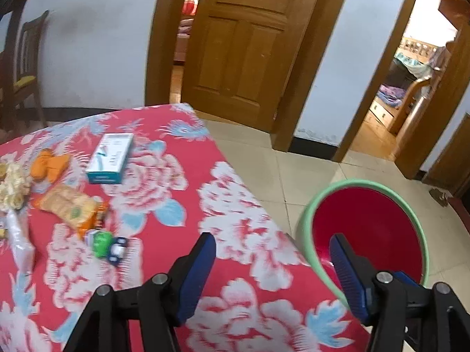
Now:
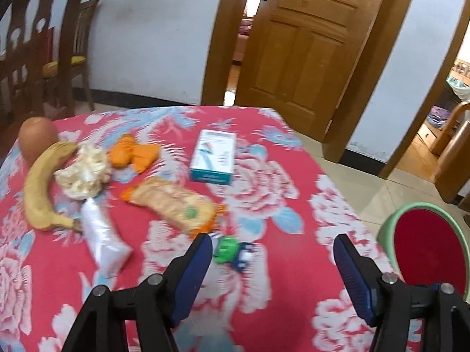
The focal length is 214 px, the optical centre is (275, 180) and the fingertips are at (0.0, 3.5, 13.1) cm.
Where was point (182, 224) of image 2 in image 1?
[70, 223]
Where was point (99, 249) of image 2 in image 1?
[15, 251]
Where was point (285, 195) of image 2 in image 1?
[172, 187]
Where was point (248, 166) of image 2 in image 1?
[142, 163]
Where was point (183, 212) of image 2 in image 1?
[70, 212]
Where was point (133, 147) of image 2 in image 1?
[47, 159]
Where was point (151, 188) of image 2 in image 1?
[53, 195]
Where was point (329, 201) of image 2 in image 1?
[223, 188]
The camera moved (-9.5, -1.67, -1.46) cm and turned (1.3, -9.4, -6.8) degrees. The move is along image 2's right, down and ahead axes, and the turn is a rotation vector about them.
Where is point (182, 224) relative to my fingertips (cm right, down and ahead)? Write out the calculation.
Same point in image 1: (70, 223)
Lens distortion: too large to triangulate
Estimated depth ≈ 17.5 cm
Right of the camera ≈ -8.3 cm
Down from the camera ≈ 3.9 cm
Offset = (right, down, depth) - fingertips = (-8.3, 3.9, 17.5) - (0.0, 3.5, 13.1) = (-8.3, 0.4, 4.4) cm
Would closing now pinch that exact spot? no
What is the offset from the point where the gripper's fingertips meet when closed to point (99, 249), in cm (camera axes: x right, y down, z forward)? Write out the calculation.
Same point in image 1: (15, 251)
Lens distortion: too large to triangulate
Estimated depth ≈ 12.0 cm
Right of the camera ≈ -13.9 cm
Down from the camera ≈ 5.5 cm
Offset = (right, down, depth) - fingertips = (-13.9, 5.5, 12.0) - (0.0, 3.5, 13.1) = (-13.9, 2.0, -1.1) cm
Would closing now pinch that exact spot? no
